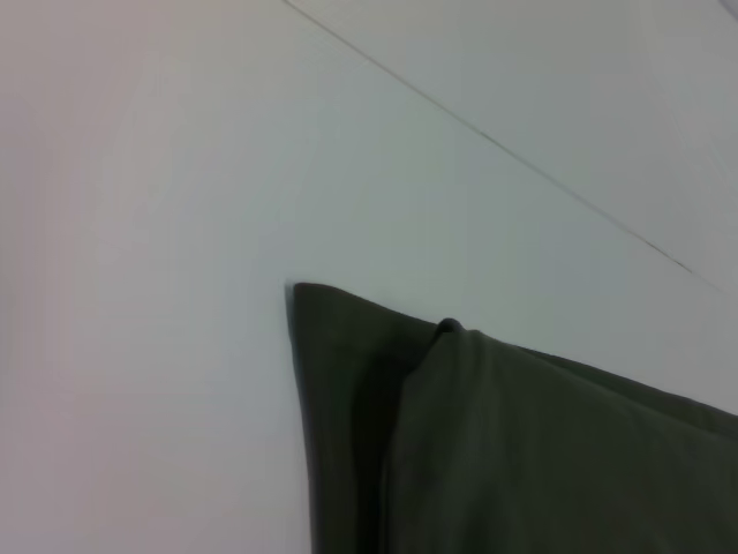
Prompt: Okay, how far behind the spot at pixel 353,462 does the spot at pixel 520,411 sit? Measure in centimetres. Tell me briefly.
Response: by 4.8 centimeters

Prompt: Okay, how far behind the spot at pixel 300,485 does the spot at pixel 491,100 sit? Measure in centimetres. Tell me briefly.
Response: by 18.6 centimeters

Prompt: Okay, how far behind the spot at pixel 279,522 does the spot at pixel 361,88 sit? Measure in centimetres. Tell me briefly.
Response: by 12.2 centimeters

Prompt: Give me the depth of the spot at pixel 290,52. Measure in centimetres. Tell me briefly.
Response: About 29.5 centimeters.

